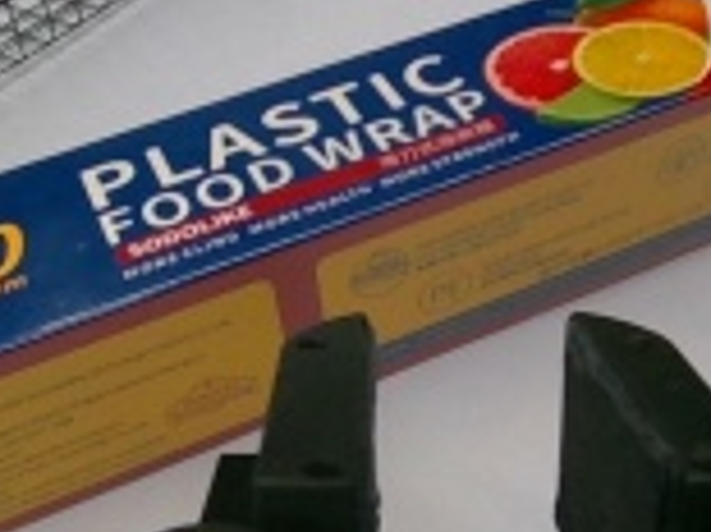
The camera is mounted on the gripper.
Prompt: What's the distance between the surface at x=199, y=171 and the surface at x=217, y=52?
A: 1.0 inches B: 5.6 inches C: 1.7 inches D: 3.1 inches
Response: B: 5.6 inches

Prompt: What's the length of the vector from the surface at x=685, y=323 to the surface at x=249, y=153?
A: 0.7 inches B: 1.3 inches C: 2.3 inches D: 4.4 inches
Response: D: 4.4 inches

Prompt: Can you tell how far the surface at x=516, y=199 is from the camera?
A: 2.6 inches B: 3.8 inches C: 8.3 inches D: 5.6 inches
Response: C: 8.3 inches

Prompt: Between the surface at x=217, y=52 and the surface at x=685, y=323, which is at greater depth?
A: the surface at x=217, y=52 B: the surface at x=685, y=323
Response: A: the surface at x=217, y=52

